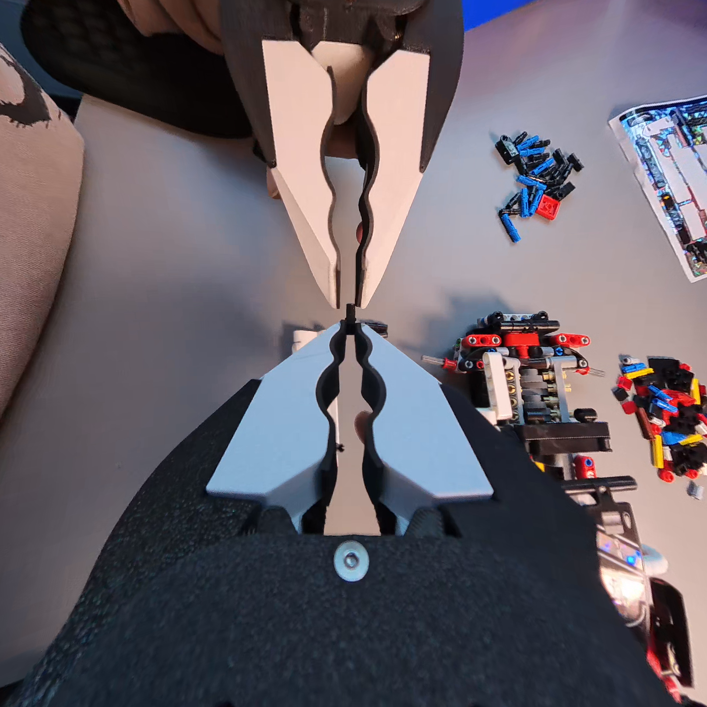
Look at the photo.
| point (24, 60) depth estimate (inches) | 9 |
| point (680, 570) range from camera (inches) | 8 |
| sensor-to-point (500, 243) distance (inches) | 9 |
